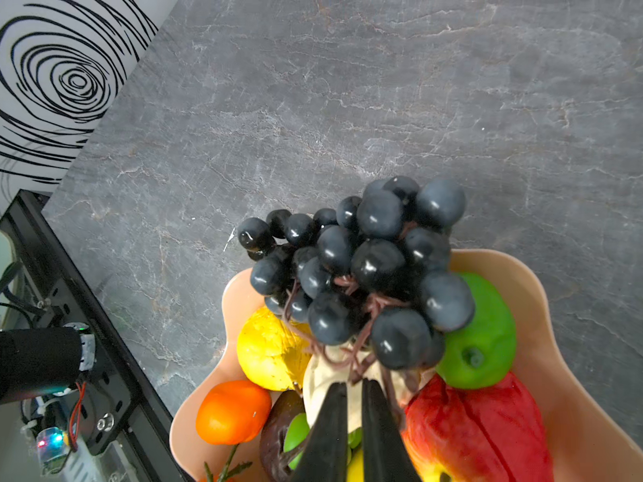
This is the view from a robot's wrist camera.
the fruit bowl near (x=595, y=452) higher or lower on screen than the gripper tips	lower
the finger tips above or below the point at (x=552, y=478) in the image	above
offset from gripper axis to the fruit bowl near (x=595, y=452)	0.112 m right, 0.049 m down
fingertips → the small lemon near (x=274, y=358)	0.085 m
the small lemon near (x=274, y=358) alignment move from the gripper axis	0.046 m left, 0.047 m down
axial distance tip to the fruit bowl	0.006 m
